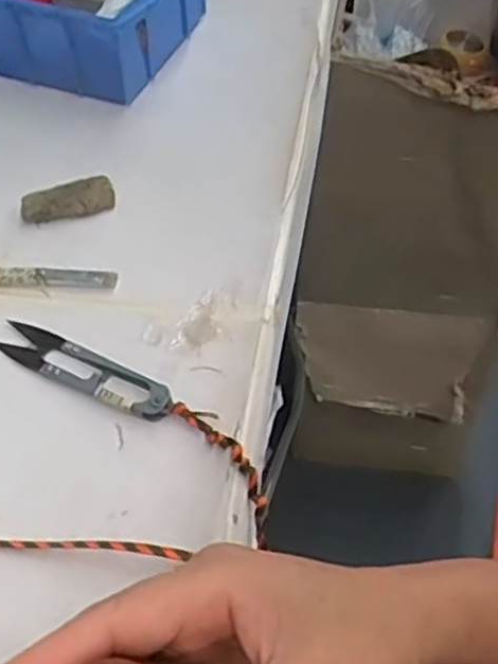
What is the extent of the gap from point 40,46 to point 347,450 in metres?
0.789

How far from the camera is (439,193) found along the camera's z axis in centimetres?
76.6

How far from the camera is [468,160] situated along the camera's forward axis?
726 mm

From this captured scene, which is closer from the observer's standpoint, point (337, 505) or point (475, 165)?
point (475, 165)

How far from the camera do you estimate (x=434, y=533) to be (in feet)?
3.762

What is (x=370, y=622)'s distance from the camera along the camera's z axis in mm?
256

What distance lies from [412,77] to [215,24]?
17.7cm

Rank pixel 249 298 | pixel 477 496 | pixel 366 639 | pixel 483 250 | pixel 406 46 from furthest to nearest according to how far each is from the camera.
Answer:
pixel 477 496
pixel 406 46
pixel 483 250
pixel 249 298
pixel 366 639

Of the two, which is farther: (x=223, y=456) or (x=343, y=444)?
(x=343, y=444)

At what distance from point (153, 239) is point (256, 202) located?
0.066 metres

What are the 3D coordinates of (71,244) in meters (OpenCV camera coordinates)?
(-0.100, -0.050, 0.460)

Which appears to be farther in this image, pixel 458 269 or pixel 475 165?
pixel 458 269

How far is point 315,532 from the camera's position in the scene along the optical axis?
43.34 inches

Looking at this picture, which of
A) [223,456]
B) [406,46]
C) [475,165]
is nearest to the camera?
[223,456]

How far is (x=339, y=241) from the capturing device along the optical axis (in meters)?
0.854

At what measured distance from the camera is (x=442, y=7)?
3.204 ft

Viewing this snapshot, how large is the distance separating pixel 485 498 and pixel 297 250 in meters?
0.797

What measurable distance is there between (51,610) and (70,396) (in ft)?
0.343

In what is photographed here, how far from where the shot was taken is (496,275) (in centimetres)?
83.7

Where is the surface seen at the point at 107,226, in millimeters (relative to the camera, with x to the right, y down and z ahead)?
(-82, -61, 470)

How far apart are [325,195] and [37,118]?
0.355 meters

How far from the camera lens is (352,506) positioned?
114.4 centimetres

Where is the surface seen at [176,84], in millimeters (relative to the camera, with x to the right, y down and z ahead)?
(-49, -170, 556)
